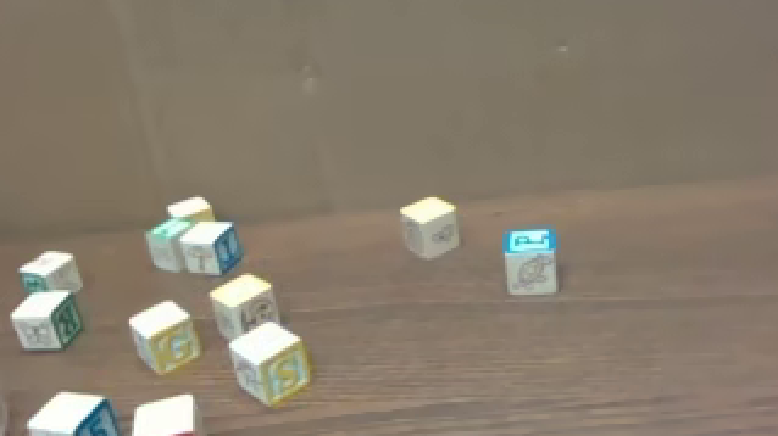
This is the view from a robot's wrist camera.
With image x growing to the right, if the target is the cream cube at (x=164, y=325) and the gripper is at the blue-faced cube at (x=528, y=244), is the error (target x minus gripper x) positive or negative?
negative

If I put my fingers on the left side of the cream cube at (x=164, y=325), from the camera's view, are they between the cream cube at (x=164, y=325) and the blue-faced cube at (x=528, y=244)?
no

